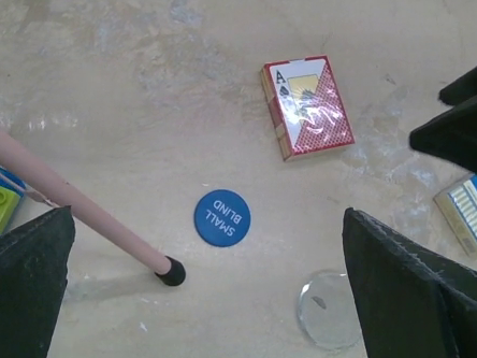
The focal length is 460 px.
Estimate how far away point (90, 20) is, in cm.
42.1
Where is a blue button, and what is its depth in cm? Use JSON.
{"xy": [221, 217], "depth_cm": 39.4}
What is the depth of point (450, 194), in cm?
43.4
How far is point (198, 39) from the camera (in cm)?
44.2
